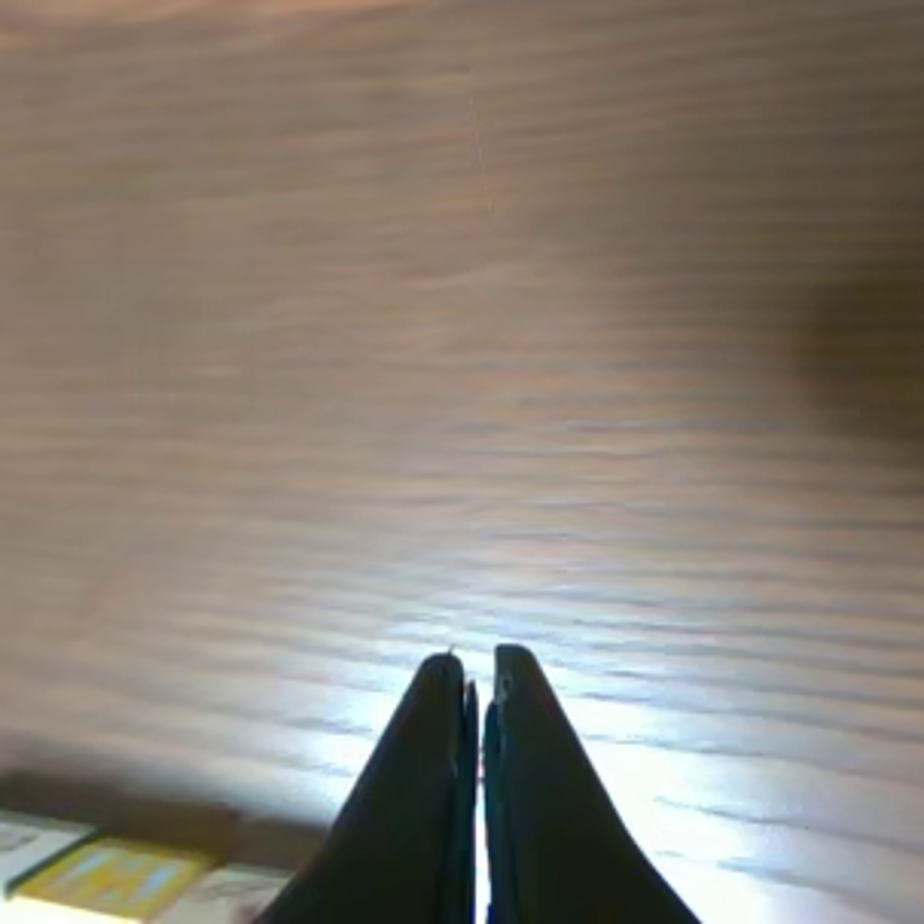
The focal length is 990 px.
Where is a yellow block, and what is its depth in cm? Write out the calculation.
Position in the image: (114, 879)
Edge pixels: (25, 881), (190, 881)
Size in pixels = 190 - 25 = 165 px
Actual size ≈ 3.4 cm
Depth = focal length * actual size / size in pixels = 990 * 3.4 / 165 = 20.4 cm
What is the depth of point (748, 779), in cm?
17.8
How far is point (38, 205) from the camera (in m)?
0.231
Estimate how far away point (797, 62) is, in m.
0.182
